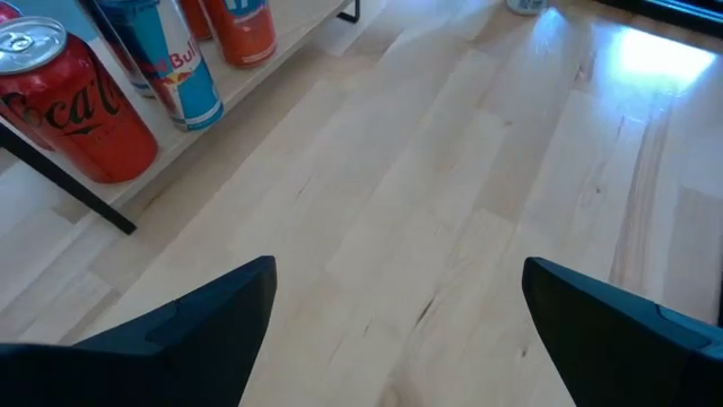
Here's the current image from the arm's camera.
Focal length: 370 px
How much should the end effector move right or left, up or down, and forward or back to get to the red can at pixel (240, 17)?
13.0 centimeters left, 10.8 centimeters up, 29.0 centimeters forward.

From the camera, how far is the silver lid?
23.6 centimeters.

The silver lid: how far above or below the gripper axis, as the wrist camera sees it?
8.0 centimeters up.

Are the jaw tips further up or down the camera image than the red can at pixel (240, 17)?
Down.

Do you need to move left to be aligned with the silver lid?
Yep.

